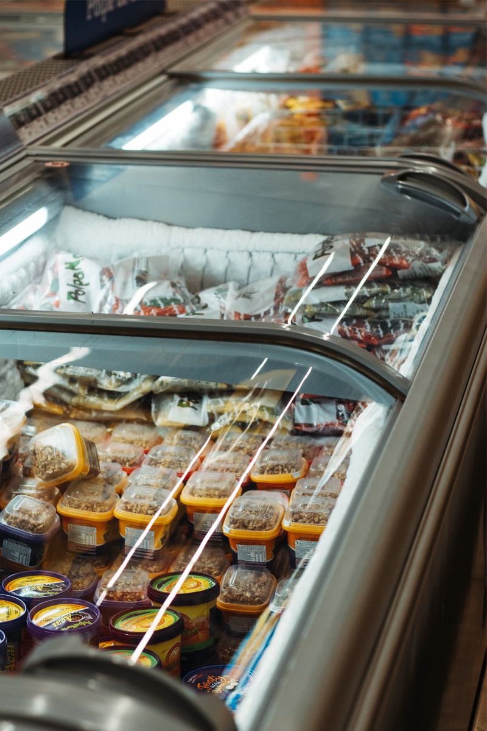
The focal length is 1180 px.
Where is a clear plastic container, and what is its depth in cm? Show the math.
Pixel: (255, 526)
Endpoints: (245, 564), (263, 490)
Size in pixels = √((263 − 245)² + (564 − 490)²) = 76 px
True size ≈ 11.0 cm
Depth = focal length × true size ÷ size in pixels = 1180 × 11.0 ÷ 76 = 170.8 cm
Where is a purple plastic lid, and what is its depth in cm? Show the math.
Pixel: (63, 618)
Endpoints: (27, 620), (100, 617)
Size in pixels = √((100 − 27)² + (620 − 617)²) = 73 px
True size ≈ 9.8 cm
Depth = focal length × true size ÷ size in pixels = 1180 × 9.8 ÷ 73 = 158.4 cm
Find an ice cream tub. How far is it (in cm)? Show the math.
Pixel: (190, 611)
Endpoints: (178, 573), (207, 657)
Size in pixels = √((207 − 178)² + (657 − 573)²) = 89 px
True size ≈ 12.1 cm
Depth = focal length × true size ÷ size in pixels = 1180 × 12.1 ÷ 89 = 160.4 cm
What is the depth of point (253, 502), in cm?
174.4
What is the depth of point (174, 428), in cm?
199.2
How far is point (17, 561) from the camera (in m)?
1.730
